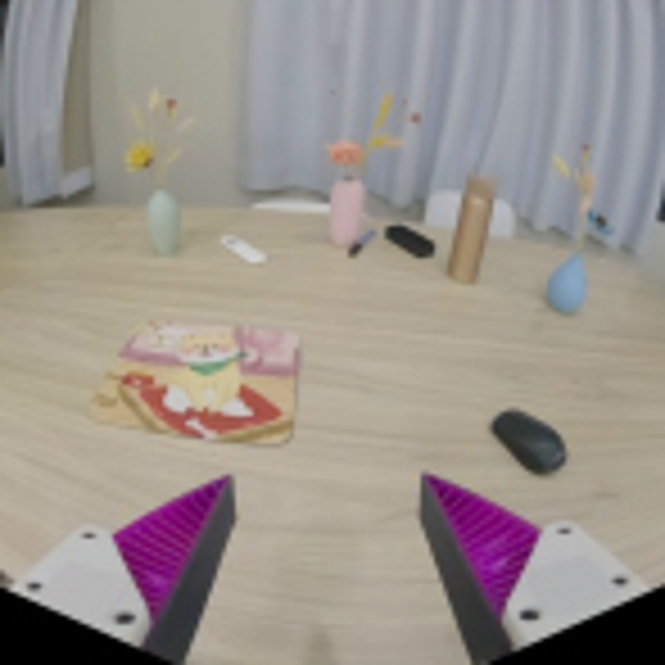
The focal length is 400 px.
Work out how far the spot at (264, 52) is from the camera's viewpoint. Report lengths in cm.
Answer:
roughly 102.9 cm
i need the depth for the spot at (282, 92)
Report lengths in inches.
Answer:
roughly 45.4 in
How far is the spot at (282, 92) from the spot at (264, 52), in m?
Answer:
roughly 0.166 m
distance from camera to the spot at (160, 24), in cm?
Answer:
roughly 100.0 cm
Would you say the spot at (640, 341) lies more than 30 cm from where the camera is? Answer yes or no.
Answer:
yes
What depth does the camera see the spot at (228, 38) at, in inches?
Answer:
roughly 41.7 in
